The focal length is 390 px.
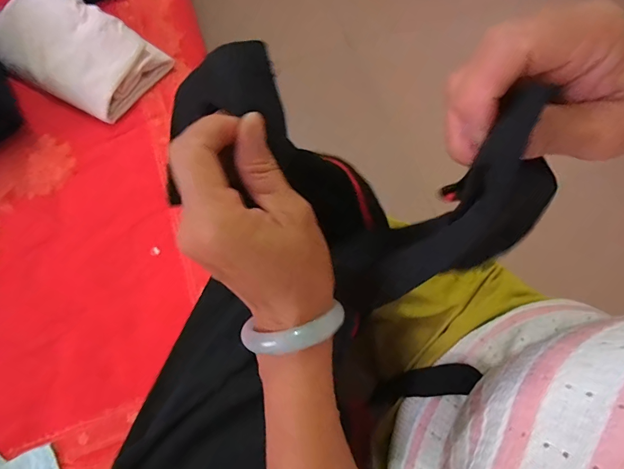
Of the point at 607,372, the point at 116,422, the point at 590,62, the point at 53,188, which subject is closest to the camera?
the point at 590,62

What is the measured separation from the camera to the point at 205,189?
0.589ft

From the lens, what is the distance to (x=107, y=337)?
44.3cm

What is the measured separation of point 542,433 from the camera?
20.7 centimetres

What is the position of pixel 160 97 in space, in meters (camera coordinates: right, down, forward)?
(-0.206, -0.187, 0.533)

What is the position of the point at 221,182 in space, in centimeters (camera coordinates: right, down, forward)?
(-4.2, -2.5, 18.5)

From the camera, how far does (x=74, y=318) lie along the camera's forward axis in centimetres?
45.1

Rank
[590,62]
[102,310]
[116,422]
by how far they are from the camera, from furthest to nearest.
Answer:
[102,310]
[116,422]
[590,62]

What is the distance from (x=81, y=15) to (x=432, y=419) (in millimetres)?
641

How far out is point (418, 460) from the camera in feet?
1.185

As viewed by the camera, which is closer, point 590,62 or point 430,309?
point 590,62

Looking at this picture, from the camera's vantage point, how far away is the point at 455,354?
0.402 m

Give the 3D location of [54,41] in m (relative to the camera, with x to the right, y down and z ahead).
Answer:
(-0.339, -0.255, 0.516)

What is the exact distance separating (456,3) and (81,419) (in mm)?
1531

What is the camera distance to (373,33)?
4.558 feet

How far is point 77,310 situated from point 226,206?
36.7 centimetres

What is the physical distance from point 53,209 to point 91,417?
0.838ft

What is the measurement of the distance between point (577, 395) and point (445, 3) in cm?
145.6

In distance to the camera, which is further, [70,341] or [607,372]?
[70,341]

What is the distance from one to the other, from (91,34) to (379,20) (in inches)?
44.28

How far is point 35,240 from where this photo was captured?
1.580 feet

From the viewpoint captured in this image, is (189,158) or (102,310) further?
(102,310)

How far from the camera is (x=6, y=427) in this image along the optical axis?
40.0cm
